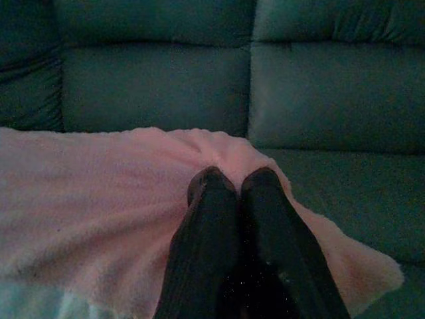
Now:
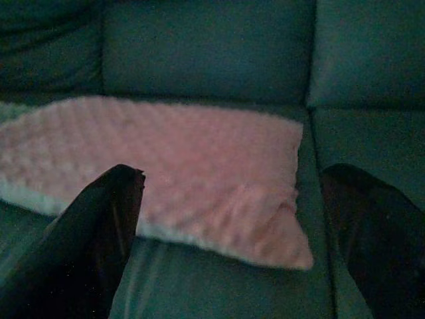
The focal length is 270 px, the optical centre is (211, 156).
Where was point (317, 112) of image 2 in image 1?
hidden
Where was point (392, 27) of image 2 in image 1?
[307, 91]
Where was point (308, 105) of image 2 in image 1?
hidden
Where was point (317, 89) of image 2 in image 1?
[255, 134]
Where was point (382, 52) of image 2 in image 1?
[300, 109]
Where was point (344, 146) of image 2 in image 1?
hidden
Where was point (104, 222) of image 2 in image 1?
on the gripper
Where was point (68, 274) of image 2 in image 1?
on the gripper
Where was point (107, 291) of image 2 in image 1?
on the gripper
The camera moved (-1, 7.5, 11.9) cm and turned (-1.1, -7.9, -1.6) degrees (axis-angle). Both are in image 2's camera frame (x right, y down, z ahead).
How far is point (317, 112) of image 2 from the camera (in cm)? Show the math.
Match in image 1: hidden, so can't triangulate
Depth by eye ≈ 53.4 cm
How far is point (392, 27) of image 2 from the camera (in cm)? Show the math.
Match in image 1: (307, 91)
Lens distortion: small
With the camera's turn undone = (307, 91) rotated by (1.1, 7.9, 1.6) degrees = (354, 85)
Parallax in y = 85 − 27 = 58 px
Pixels from centre = 85 − 156 = -71 px
Depth = (focal length × move down − pixels from centre × move ahead) ÷ parallax = (270 × 7.5 − (-71) × 11.9) ÷ 58 = (2025 − (-844.9)) ÷ 58 = 2869.9 ÷ 58 = 49.5 cm
